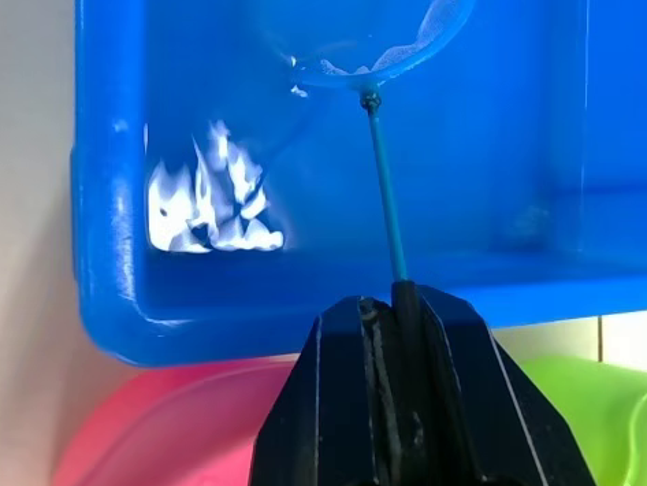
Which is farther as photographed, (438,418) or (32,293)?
(32,293)

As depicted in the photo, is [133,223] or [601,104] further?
[601,104]

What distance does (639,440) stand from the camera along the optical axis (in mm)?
144

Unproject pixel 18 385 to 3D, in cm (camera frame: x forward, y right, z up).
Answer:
(15.9, -8.9, -4.1)

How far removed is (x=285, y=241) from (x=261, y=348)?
69 mm

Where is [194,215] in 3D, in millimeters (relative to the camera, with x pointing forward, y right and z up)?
(164, -38, 8)

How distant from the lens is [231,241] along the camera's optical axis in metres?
0.166

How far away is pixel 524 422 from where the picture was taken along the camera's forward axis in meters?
0.059

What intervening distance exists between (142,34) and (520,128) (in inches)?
6.26

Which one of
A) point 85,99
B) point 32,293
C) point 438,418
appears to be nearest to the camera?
point 438,418

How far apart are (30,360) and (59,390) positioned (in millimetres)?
12

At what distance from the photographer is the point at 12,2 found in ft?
0.505

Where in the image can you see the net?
(365, 19)

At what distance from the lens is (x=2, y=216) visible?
0.155 metres

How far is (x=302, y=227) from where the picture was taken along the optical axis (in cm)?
17.5

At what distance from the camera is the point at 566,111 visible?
21.9 centimetres

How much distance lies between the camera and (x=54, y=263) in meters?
0.161

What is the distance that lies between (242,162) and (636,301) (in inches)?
5.11
